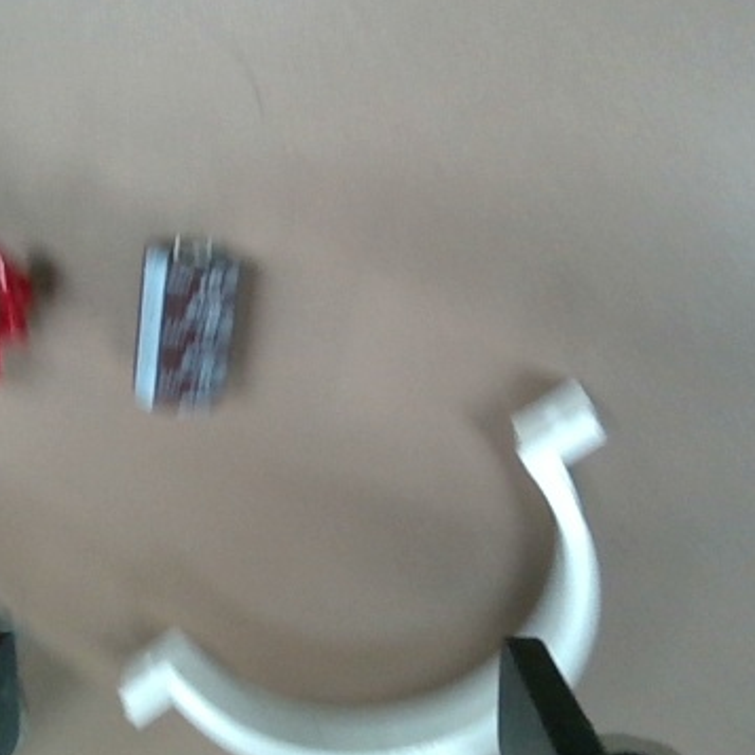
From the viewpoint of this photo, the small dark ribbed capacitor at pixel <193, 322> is 0.259 metres away.
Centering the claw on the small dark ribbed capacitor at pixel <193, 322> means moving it 0.026 metres to the left and 0.069 metres up.
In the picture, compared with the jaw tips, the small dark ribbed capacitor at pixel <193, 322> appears higher.
